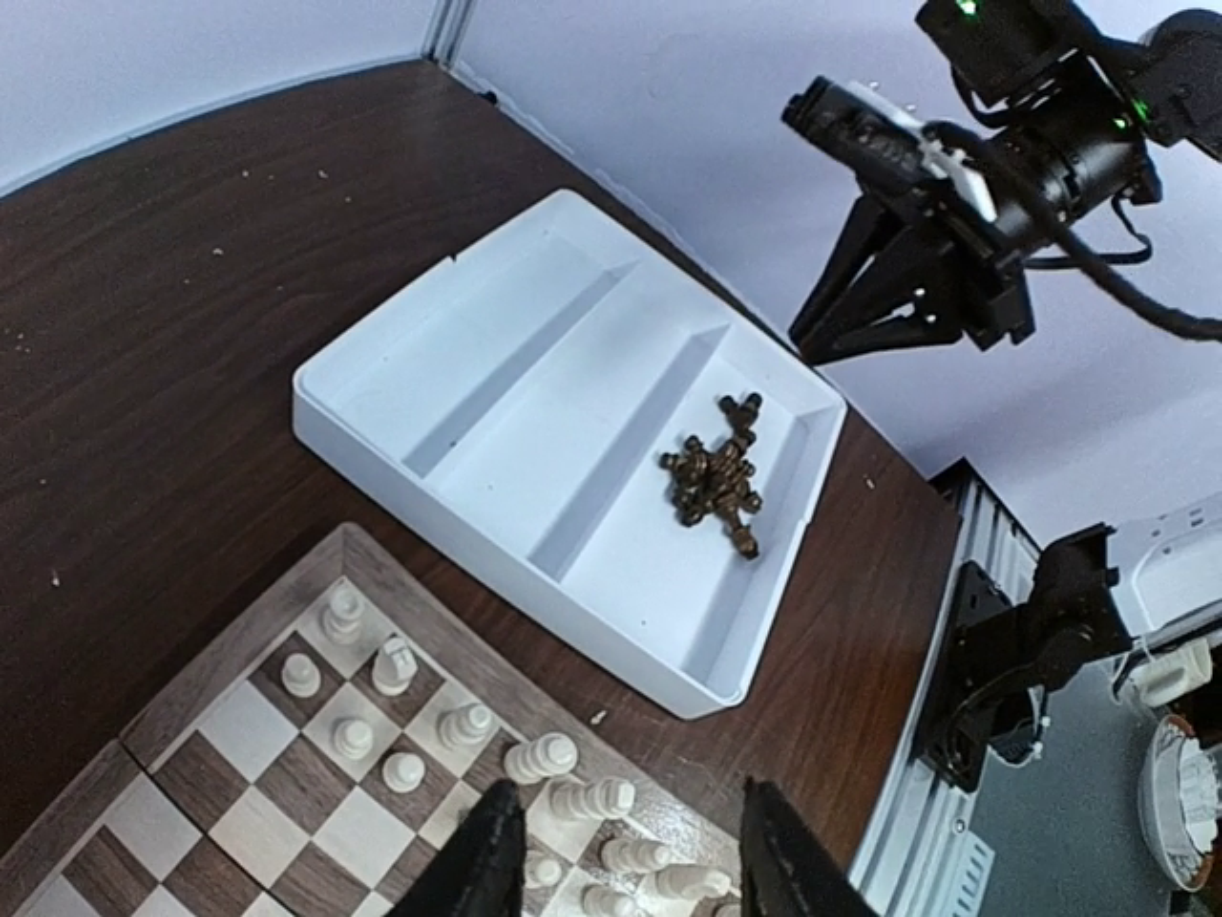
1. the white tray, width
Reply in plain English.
I'd say 266 millimetres.
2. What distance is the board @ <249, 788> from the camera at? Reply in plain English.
197 millimetres, roughly.
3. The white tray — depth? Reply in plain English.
It's about 403 millimetres away.
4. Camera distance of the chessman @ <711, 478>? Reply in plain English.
The chessman @ <711, 478> sits about 399 millimetres away.
